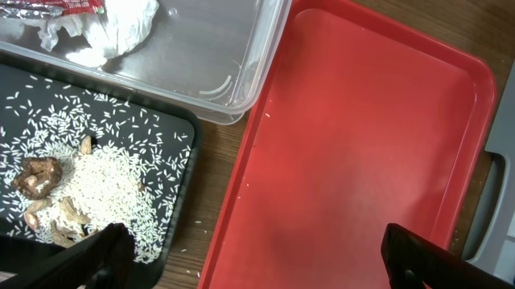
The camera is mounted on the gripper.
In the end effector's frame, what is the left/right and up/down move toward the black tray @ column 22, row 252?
Jog 0.232 meters to the left and 0.135 meters down.
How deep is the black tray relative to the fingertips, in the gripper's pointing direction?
Approximately 0.111 meters.
